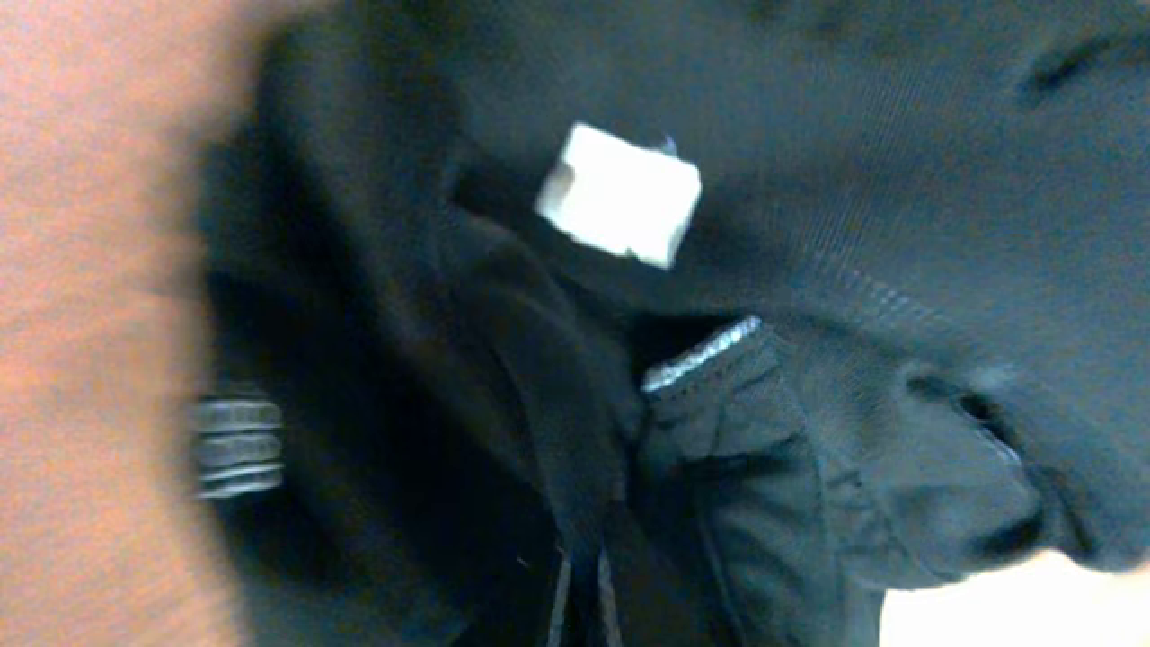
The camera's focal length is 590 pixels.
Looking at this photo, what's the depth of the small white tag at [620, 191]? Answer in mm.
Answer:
134
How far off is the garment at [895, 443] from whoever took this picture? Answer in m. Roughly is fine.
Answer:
0.13
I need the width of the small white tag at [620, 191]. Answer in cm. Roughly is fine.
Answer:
3
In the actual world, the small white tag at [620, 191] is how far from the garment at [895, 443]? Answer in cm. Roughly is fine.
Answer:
8
